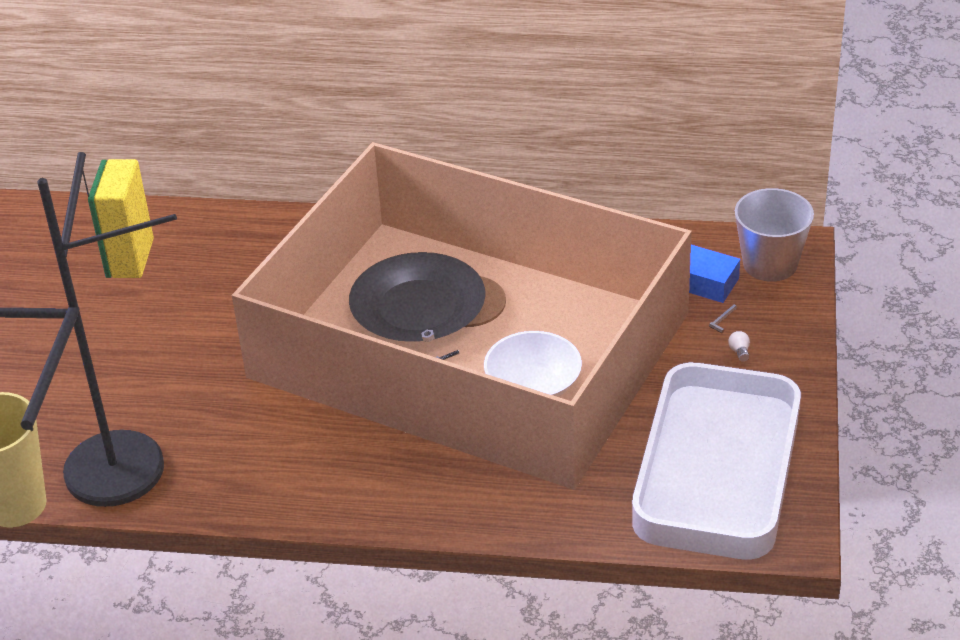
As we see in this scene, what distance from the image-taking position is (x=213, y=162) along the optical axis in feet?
8.853

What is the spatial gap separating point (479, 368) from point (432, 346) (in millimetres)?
65

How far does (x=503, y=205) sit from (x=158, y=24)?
690 millimetres

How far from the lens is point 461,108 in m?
2.578

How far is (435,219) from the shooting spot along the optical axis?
2190mm

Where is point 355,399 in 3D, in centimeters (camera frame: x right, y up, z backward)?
(-13.3, -8.5, -198.2)

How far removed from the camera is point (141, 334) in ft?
6.933

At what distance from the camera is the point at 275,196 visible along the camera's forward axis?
2.726m

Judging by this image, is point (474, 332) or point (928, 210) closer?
point (474, 332)

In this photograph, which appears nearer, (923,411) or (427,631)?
(427,631)

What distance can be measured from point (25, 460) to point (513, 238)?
691mm

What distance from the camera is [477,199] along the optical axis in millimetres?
2137

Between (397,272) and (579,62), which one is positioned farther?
(579,62)

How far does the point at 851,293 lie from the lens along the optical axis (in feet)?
11.169

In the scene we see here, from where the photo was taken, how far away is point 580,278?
2.137 meters

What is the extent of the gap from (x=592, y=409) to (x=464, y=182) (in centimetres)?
37.5

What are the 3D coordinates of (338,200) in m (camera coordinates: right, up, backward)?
(-0.161, 0.136, -2.120)
